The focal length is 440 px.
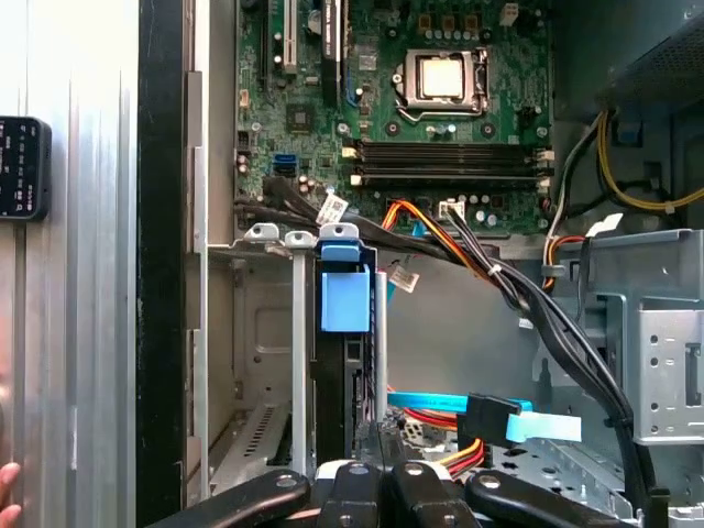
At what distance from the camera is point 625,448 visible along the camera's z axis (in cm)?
22.1

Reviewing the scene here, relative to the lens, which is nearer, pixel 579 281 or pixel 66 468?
pixel 579 281

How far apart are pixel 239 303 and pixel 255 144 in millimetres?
123

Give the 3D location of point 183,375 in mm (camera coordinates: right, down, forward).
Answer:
(-68, 43, 174)

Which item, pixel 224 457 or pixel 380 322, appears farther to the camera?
pixel 224 457

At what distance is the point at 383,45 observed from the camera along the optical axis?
1.107ft

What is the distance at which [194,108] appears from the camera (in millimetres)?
180

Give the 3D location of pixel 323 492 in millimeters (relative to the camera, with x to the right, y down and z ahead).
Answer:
(-7, 56, 108)

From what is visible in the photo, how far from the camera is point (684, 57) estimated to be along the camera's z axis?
0.251m

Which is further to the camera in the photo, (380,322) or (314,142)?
(314,142)

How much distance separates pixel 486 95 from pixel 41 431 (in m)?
0.439

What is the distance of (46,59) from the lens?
34.1 centimetres

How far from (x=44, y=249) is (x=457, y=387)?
1.141ft

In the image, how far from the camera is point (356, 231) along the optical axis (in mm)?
192

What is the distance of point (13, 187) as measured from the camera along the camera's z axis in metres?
0.327

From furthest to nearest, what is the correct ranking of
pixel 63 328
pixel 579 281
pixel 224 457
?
pixel 63 328
pixel 579 281
pixel 224 457

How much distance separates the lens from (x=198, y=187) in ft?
0.590

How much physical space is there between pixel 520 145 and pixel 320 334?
9.29 inches

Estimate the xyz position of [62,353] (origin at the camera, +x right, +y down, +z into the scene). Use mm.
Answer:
(-229, 67, 340)

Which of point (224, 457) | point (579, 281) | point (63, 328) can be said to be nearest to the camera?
point (224, 457)

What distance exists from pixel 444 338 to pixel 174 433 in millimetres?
235

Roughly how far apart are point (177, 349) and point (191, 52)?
4.85 inches

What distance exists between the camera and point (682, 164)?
1.137ft
